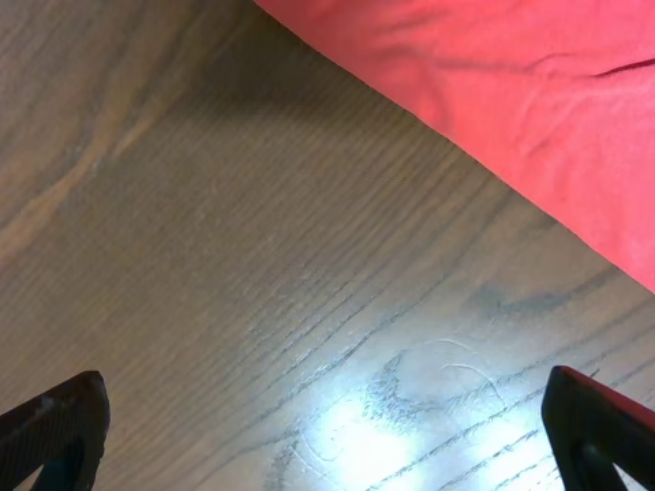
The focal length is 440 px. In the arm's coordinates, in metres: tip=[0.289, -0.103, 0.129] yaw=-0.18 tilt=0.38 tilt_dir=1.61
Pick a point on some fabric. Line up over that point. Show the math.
Fabric: at (594, 94)
Going straight down, the gripper lands at: (346, 294)
Error right in the image ≈ 0.118 m
Error up in the image ≈ 0.100 m
Image right, in the arm's axes = (cos(yaw), sin(yaw)) = (cos(-0.18), sin(-0.18)) = (0.984, -0.179)
Image up, in the arm's axes = (-sin(yaw), cos(yaw)) = (0.179, 0.984)
Move = error right * image right + error up * image up = 0.118 * (0.984, -0.179) + 0.100 * (0.179, 0.984) = (0.134, 0.077) m
Goal = tip + move = (0.289, -0.103) + (0.134, 0.077) = (0.423, -0.026) m
Length of the move = sqrt(0.134^2 + 0.077^2) = 0.155 m
Lined up already (within 0.02 m)? 0.155 >= 0.02, so no
